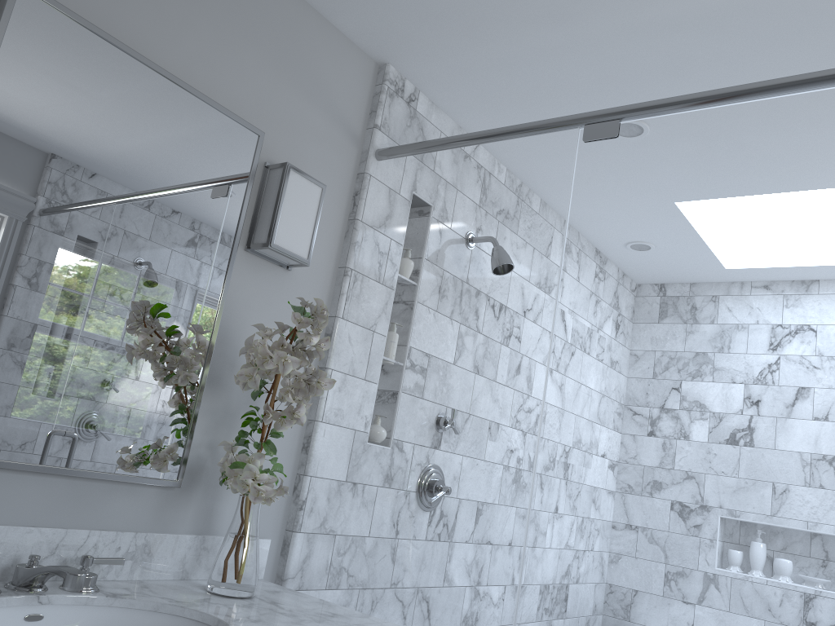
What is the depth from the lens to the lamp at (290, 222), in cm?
206.1
